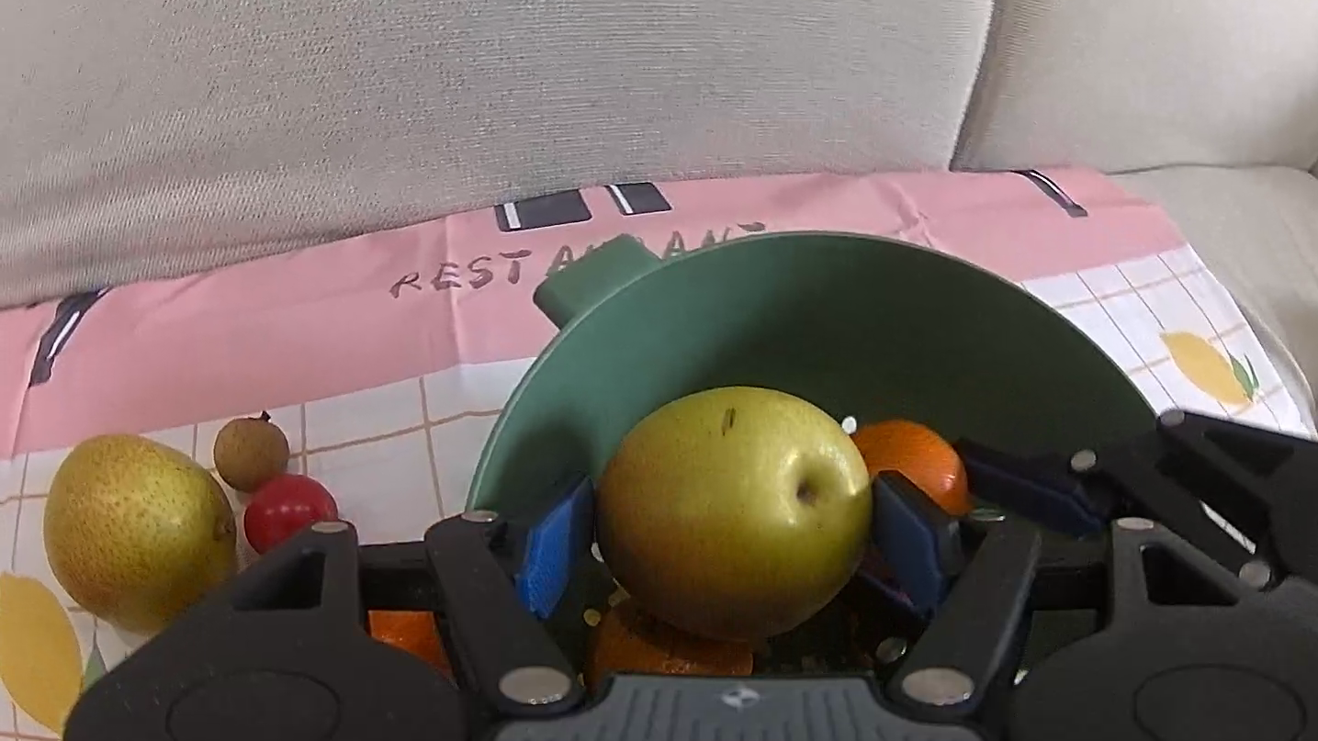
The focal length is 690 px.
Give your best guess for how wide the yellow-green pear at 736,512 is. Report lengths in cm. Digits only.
5.5
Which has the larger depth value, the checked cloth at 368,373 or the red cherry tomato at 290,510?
checked cloth
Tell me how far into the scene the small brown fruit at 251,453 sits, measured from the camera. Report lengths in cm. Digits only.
17.6
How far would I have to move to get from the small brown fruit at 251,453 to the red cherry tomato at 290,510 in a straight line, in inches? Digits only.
1.2
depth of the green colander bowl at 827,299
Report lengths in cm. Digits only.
20.6
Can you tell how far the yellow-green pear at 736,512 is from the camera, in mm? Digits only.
120
